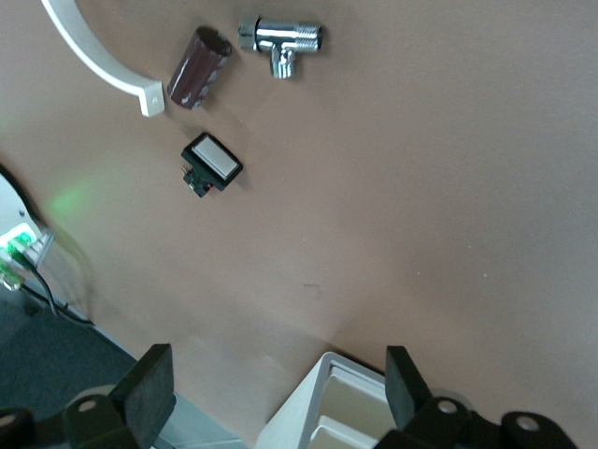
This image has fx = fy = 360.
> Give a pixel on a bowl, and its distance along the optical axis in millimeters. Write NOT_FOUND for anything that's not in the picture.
NOT_FOUND
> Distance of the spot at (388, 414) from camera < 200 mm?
nope
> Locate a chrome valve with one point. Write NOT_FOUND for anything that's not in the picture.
(281, 42)
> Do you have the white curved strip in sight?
yep
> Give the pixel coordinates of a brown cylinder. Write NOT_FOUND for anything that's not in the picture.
(198, 68)
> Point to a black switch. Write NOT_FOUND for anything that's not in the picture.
(212, 164)
